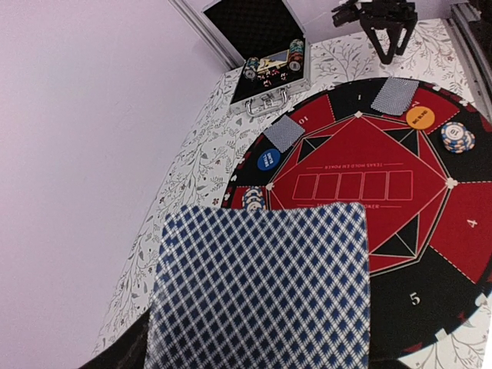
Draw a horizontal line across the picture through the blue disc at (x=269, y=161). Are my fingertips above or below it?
In the picture, the fingertips are below the blue disc at (x=269, y=161).
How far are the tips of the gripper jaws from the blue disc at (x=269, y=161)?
About 401 mm straight-line.
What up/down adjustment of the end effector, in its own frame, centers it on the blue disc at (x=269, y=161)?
The gripper should go 87 mm down.
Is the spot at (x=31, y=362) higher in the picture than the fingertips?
No.
